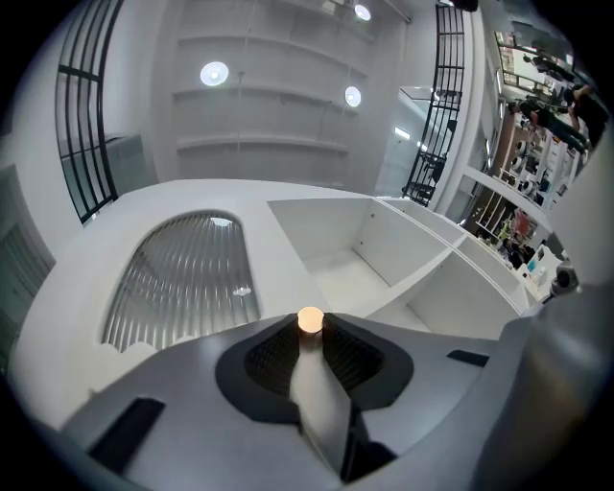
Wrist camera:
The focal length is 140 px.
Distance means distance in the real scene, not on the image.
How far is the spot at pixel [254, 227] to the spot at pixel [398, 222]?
That's roughly 16.8 inches.
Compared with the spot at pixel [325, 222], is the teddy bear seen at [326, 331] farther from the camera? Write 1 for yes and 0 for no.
I don't see any teddy bear in this image.
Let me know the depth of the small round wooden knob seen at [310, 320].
Approximately 4.3 inches.
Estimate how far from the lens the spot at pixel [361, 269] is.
The depth is 20.8 inches.
